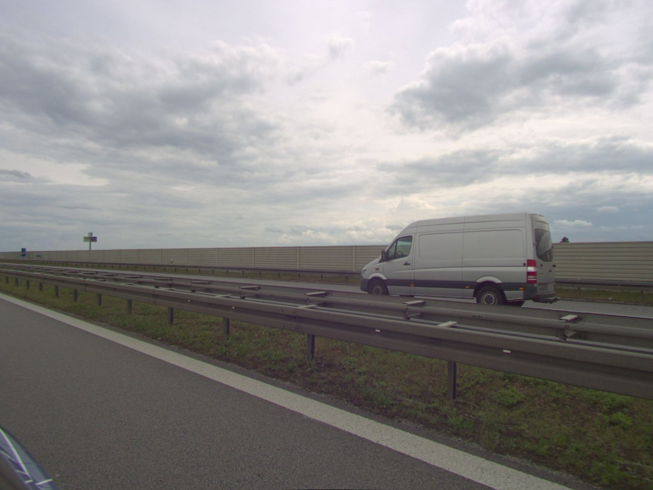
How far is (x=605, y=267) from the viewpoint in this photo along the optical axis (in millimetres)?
8916

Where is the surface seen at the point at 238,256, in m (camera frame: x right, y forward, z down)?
(-7.15, 33.28, 0.91)

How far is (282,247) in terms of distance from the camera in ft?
98.2

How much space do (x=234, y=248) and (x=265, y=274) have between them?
5.40 meters

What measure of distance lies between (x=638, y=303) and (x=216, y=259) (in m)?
31.3

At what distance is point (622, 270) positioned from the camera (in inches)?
343

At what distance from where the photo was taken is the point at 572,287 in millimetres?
9352

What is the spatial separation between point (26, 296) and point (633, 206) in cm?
1730

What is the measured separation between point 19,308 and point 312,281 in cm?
1617

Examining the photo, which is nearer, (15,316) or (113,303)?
(15,316)

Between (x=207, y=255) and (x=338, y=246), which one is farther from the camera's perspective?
(x=207, y=255)

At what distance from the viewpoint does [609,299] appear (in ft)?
29.0

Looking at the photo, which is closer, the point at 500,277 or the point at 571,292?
the point at 571,292

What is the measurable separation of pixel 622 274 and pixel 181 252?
121 feet

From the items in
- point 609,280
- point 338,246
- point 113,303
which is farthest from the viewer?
point 338,246

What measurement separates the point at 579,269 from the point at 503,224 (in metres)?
2.10

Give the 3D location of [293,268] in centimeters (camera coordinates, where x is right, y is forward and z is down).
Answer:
(-215, 2639, 151)

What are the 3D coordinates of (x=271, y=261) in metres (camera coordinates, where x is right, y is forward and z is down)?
(-4.12, 30.59, 1.22)

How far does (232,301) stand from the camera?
12.2 m

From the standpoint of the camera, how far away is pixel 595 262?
9080 millimetres

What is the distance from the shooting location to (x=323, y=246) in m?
27.2

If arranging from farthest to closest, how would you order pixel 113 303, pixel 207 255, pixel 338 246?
pixel 207 255 > pixel 338 246 > pixel 113 303

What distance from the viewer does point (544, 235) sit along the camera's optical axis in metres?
9.89
